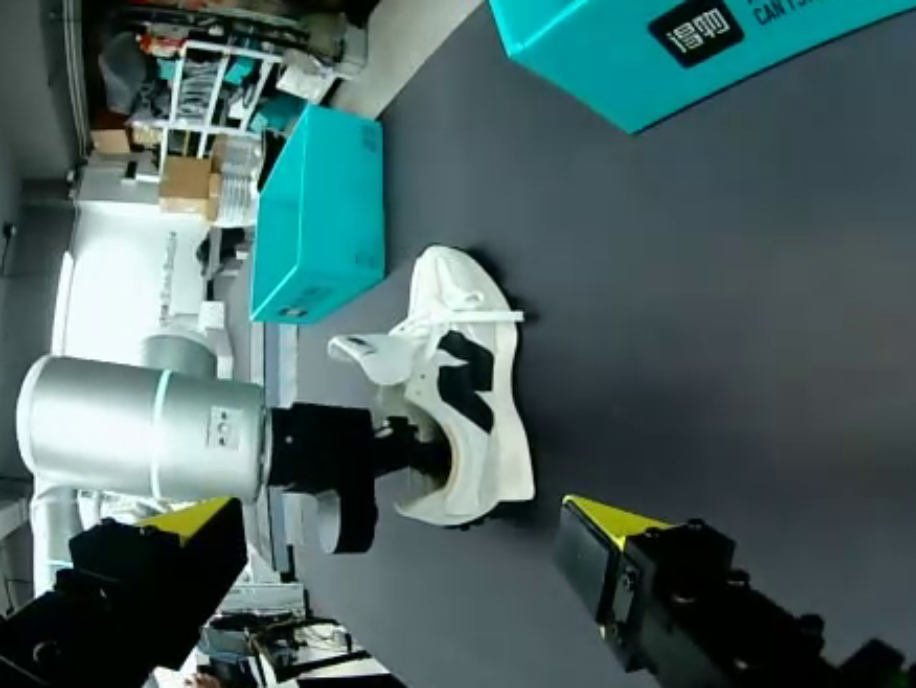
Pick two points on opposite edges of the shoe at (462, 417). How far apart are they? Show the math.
True size: about 22.3 cm
Endpoints: (410, 298), (499, 501)
Size in the image = sqrt((499 - 410)^2 + (501 - 298)^2) = 222 px
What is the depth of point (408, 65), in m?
2.265
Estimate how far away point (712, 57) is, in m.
0.191
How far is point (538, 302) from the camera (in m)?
0.397
